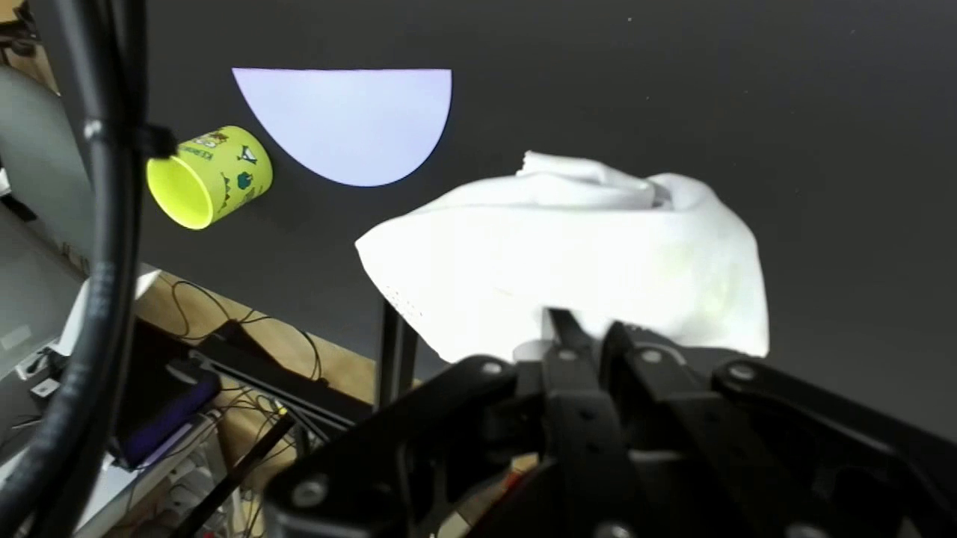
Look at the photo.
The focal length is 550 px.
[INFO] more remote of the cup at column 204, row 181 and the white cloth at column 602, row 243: cup
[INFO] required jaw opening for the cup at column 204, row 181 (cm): 8
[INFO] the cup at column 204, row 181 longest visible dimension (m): 0.13
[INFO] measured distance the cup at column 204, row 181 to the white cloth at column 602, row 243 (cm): 52
